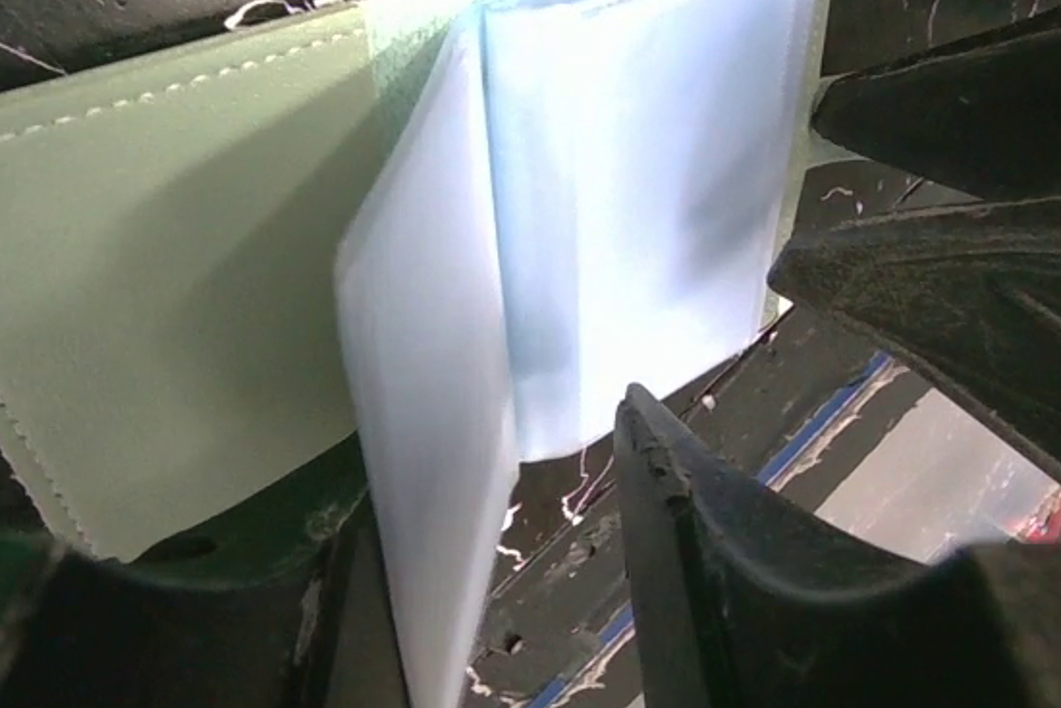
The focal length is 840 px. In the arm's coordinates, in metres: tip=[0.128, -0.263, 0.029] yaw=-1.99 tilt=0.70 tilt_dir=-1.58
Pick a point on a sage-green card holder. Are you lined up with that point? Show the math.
Sage-green card holder: at (103, 213)
Going straight down, the gripper lands at: (509, 373)
Error right in the picture ≈ -0.055 m
Error up in the picture ≈ 0.049 m
Picture right, in the arm's axes = (cos(yaw), sin(yaw)) = (cos(-1.99), sin(-1.99)) = (-0.407, -0.913)
Picture up, in the arm's axes = (-sin(yaw), cos(yaw)) = (0.913, -0.407)
Move = error right × picture right + error up × picture up = -0.055 × (-0.407, -0.913) + 0.049 × (0.913, -0.407) = (0.067, 0.030) m
New position = tip + move = (0.128, -0.263) + (0.067, 0.030) = (0.195, -0.233) m
Distance to move = √(0.067² + 0.030²) = 0.073 m
Lined up (within 0.02 m)? 0.073 ≥ 0.02, so no
